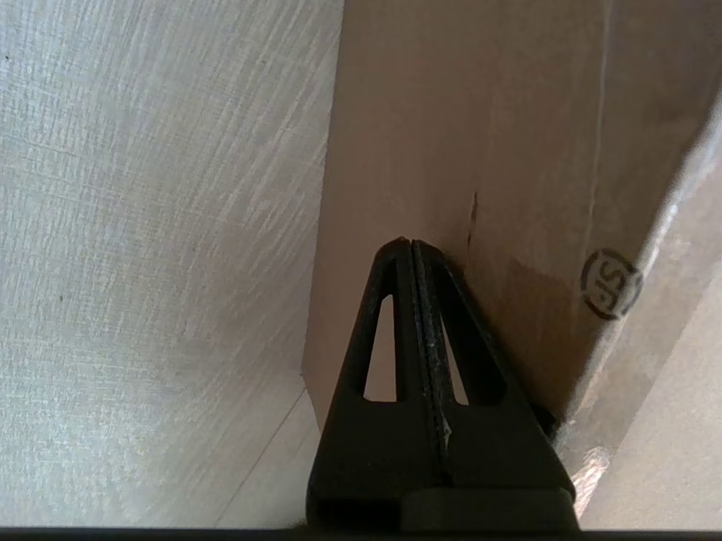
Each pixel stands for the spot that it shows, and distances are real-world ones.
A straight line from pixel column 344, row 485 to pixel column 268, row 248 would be 170 millimetres long.
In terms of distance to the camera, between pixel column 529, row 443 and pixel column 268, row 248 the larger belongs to pixel column 268, row 248.
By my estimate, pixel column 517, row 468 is 71 millimetres from the camera.
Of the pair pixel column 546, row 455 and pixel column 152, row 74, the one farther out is pixel column 152, row 74.
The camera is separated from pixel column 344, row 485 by 69 millimetres.
